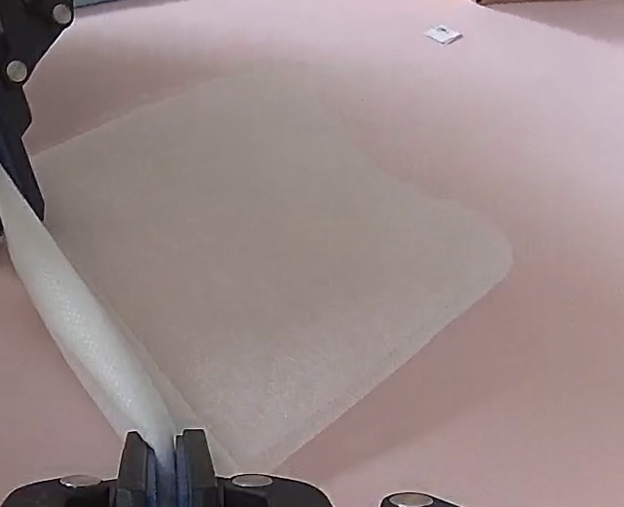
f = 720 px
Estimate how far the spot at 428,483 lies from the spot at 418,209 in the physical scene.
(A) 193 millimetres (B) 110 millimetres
B
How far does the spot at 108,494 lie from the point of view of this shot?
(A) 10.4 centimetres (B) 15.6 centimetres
A
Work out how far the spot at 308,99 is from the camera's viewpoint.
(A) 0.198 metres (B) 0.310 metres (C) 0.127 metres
B
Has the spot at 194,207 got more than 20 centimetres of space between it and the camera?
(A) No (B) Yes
B
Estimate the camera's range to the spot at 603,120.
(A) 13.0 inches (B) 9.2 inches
A
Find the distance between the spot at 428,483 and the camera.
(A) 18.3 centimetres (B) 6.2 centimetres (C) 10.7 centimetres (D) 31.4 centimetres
A
